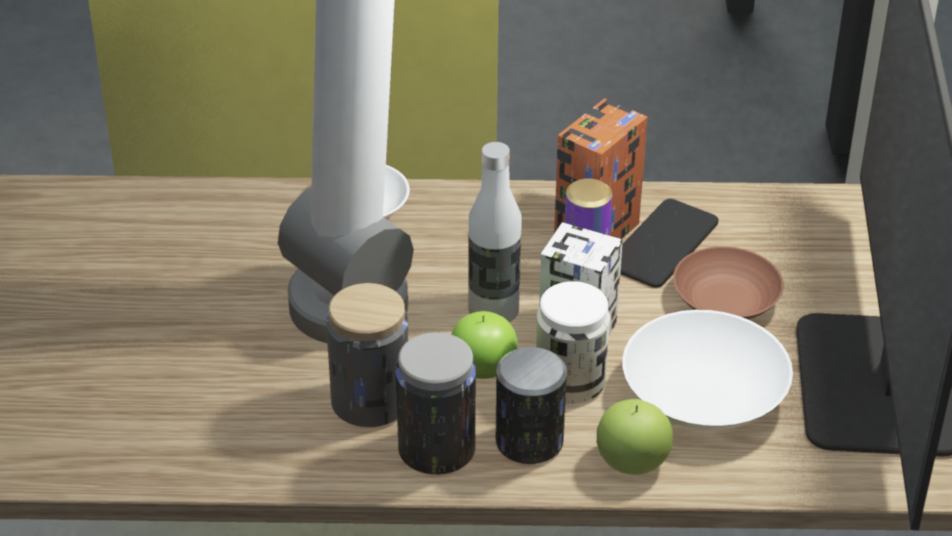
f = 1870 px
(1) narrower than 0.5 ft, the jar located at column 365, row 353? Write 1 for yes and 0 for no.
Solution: 1
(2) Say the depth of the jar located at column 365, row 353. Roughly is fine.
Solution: 6 ft.
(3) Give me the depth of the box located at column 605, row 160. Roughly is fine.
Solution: 7 ft.
